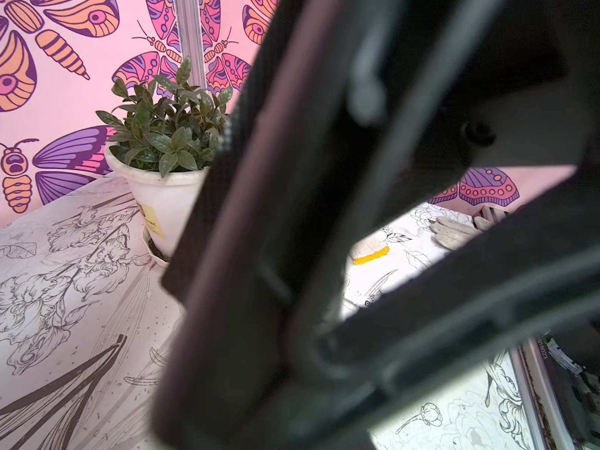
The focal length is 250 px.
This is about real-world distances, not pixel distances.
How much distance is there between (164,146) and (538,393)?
46.5 cm

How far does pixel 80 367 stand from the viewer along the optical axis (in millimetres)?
253

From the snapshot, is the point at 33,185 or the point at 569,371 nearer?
the point at 569,371

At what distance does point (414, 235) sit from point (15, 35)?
66.0 cm

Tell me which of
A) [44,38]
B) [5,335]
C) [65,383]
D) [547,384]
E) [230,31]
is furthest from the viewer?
[230,31]

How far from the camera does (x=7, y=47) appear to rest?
0.33 meters

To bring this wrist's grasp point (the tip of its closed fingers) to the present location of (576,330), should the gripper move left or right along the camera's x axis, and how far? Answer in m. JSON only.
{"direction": "right", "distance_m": 0.320}

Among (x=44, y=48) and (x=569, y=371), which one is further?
(x=44, y=48)

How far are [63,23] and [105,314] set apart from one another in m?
0.41

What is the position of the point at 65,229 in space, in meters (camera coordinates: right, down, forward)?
(-0.353, 0.006, 0.379)

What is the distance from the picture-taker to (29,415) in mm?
223

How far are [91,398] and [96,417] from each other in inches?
0.74

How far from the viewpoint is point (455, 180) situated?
7.5cm

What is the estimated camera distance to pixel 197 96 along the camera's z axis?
0.28 m

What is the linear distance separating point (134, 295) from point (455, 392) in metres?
0.39

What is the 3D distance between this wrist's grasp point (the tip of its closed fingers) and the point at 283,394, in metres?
0.07

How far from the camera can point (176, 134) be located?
22.9 cm

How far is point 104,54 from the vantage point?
440 mm

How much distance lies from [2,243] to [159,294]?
24.2 centimetres

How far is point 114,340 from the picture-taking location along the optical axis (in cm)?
27.6

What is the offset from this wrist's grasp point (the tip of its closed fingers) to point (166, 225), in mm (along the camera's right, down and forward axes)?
(-165, -49, 219)

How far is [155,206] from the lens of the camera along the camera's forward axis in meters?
0.29

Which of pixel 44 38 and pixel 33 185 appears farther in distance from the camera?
pixel 33 185

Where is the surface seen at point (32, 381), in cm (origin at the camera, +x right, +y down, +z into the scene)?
(-25.3, 13.9, 24.1)

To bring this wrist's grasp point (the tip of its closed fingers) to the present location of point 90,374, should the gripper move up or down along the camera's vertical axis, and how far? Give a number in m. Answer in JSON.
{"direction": "down", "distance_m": 0.088}

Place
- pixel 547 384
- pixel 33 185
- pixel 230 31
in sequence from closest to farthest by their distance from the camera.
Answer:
1. pixel 547 384
2. pixel 33 185
3. pixel 230 31

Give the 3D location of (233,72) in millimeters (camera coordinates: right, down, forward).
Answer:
(-158, -342, 597)
